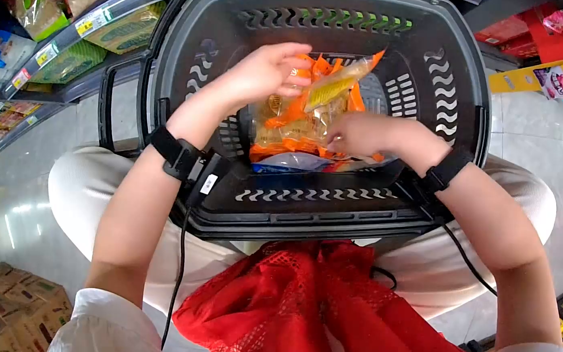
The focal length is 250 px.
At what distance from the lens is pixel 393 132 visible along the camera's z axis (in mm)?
250

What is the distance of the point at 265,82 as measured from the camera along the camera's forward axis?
0.247 metres

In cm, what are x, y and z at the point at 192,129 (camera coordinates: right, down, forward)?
(-8.6, -4.4, 22.5)

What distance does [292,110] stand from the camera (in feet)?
1.164

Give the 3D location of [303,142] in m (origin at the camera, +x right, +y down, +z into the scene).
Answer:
(0.041, -0.063, 0.469)

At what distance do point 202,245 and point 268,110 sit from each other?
285mm

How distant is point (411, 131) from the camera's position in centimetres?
23.9

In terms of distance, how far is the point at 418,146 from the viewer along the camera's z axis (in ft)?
0.760

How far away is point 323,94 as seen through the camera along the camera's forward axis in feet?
1.285

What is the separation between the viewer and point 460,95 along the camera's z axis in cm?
32.0

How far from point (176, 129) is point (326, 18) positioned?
31.7 centimetres

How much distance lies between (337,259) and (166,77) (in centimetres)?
35.7

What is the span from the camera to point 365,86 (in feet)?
2.010

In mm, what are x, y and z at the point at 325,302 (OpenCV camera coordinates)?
(47, 146, 256)

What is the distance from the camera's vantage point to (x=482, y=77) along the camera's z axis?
10.78 inches
